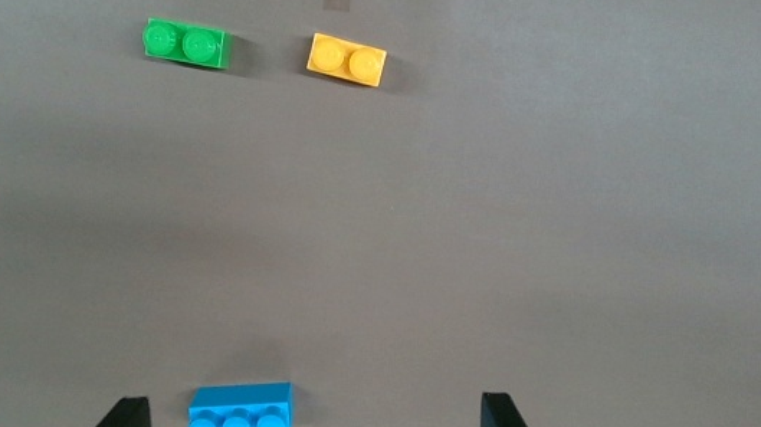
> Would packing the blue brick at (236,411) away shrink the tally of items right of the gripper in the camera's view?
no
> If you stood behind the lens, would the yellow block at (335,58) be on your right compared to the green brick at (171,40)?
yes
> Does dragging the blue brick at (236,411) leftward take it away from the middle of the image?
yes
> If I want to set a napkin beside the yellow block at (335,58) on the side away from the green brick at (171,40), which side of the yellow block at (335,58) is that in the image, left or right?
right
